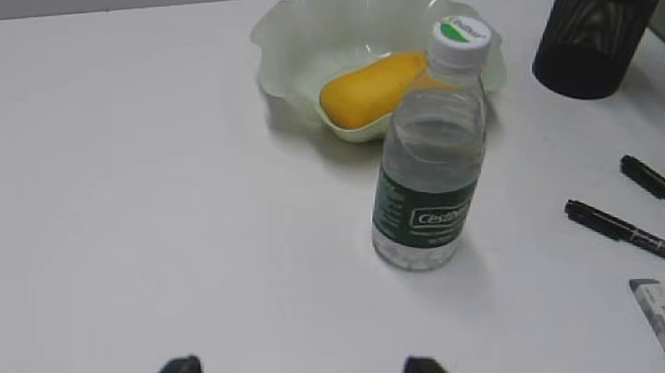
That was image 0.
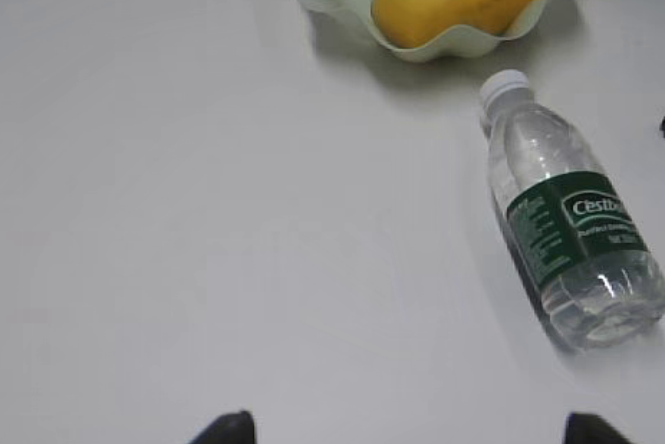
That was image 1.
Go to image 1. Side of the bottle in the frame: right.
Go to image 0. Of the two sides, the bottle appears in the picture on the right.
